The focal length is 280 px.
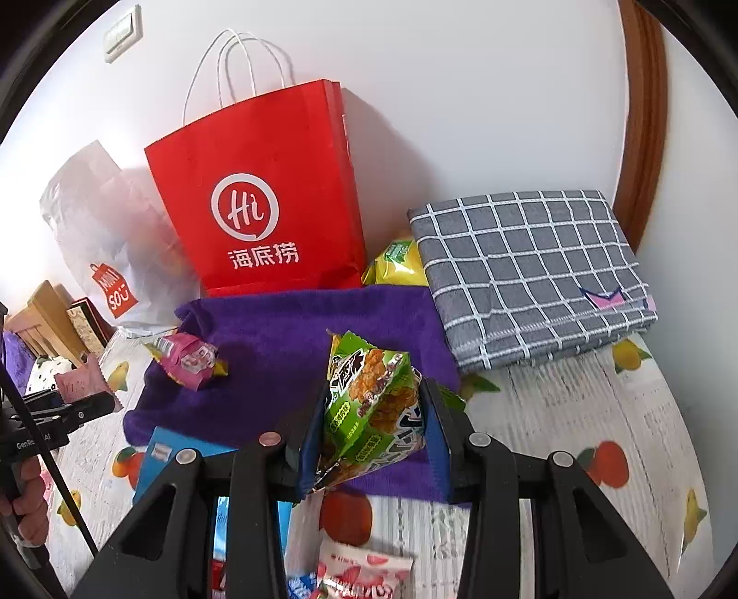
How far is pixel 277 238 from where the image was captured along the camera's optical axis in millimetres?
298

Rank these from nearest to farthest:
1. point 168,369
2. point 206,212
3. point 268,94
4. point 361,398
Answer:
1. point 361,398
2. point 268,94
3. point 168,369
4. point 206,212

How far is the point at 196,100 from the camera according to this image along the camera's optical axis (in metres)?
0.249

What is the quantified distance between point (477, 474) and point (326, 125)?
0.277m

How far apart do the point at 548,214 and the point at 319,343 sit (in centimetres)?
35.3

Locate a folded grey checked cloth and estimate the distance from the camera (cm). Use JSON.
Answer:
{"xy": [531, 272], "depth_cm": 30.9}

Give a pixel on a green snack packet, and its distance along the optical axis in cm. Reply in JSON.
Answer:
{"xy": [369, 406], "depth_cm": 8.6}

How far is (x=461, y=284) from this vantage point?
0.295 meters

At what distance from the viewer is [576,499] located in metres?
0.047

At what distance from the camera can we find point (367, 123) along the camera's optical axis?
30.6cm

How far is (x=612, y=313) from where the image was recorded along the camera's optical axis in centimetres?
26.1

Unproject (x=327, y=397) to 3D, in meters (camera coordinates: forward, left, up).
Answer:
(0.102, 0.018, -0.031)

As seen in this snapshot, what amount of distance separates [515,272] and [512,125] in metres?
0.211

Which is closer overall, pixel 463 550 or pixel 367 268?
pixel 463 550

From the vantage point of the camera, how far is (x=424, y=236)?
33.6 cm

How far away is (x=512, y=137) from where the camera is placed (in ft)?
1.002

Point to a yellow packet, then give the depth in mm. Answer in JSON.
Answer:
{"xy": [397, 263], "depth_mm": 344}

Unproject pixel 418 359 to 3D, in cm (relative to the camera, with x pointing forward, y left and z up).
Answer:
(27.8, -4.3, -4.5)

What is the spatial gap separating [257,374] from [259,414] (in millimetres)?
52

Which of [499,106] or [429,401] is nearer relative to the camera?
[429,401]
